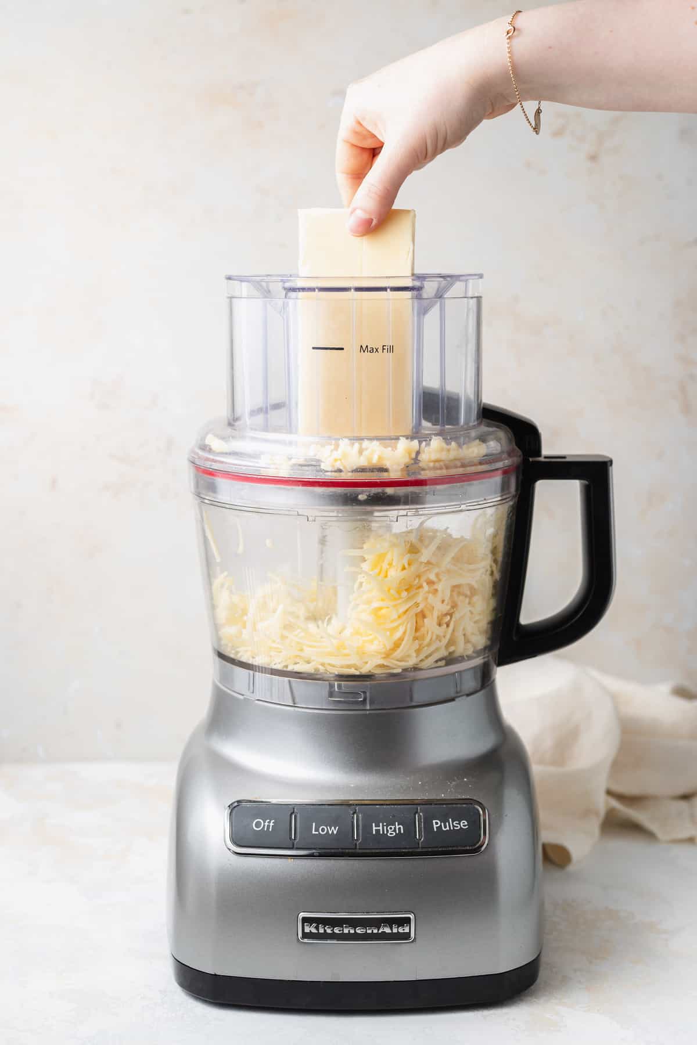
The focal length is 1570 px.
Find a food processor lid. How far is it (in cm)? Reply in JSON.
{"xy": [353, 384], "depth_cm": 86.3}
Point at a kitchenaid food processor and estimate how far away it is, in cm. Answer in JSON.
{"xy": [368, 656], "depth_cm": 86.6}
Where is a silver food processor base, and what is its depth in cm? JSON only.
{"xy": [347, 883], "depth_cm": 84.4}
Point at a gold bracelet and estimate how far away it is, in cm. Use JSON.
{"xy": [515, 85], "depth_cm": 84.7}
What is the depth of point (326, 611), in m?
0.876
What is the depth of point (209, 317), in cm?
116.5
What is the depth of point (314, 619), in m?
0.879
